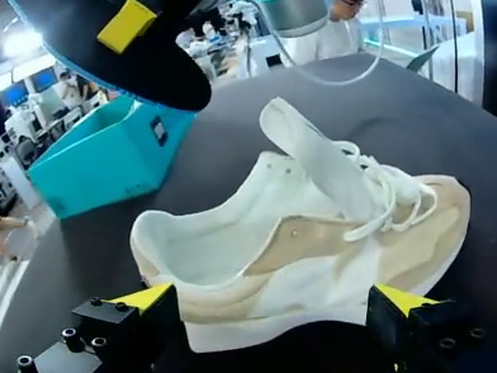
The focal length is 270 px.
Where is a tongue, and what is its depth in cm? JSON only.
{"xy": [337, 176], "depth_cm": 13.8}
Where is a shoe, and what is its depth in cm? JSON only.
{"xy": [323, 223], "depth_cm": 14.7}
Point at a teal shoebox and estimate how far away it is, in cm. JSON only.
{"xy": [113, 157], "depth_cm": 39.6}
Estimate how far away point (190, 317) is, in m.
0.170
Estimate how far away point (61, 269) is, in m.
0.325
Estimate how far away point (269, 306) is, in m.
0.164
